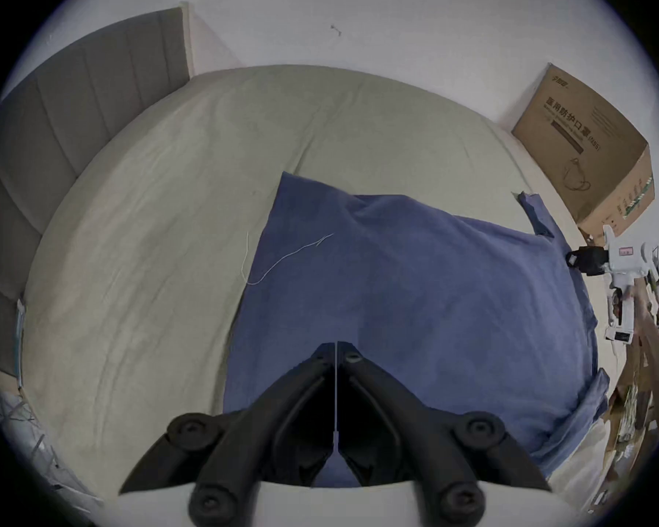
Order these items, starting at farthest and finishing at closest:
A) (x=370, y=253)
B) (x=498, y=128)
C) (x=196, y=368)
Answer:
(x=498, y=128) → (x=370, y=253) → (x=196, y=368)

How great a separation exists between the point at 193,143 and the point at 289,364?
0.33m

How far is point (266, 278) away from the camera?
0.528ft

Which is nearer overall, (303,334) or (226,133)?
(303,334)

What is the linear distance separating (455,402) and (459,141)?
479 mm

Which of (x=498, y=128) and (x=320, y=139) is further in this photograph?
(x=498, y=128)

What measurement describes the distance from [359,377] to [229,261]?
140 millimetres

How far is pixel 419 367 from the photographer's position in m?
0.14

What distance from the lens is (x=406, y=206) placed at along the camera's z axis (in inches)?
8.53

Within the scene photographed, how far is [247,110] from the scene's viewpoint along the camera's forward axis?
0.979ft

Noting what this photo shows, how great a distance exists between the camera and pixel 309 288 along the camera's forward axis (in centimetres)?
16.2

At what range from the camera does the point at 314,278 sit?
0.17 metres

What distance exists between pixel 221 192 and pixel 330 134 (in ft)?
0.60

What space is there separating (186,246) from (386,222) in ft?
0.64

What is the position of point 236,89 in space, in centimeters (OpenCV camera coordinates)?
(-23.2, -42.5, 36.2)

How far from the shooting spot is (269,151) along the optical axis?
0.785ft

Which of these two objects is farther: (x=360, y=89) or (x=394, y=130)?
(x=360, y=89)

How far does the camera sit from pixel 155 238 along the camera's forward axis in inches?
6.48

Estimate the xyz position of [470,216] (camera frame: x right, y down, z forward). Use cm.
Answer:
(18.7, -6.2, 23.3)

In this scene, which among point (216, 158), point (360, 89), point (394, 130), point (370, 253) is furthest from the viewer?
point (360, 89)

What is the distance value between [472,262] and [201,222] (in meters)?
0.29

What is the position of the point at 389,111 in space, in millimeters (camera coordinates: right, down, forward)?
(129, -328, 359)

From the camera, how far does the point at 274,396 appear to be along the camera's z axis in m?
0.07
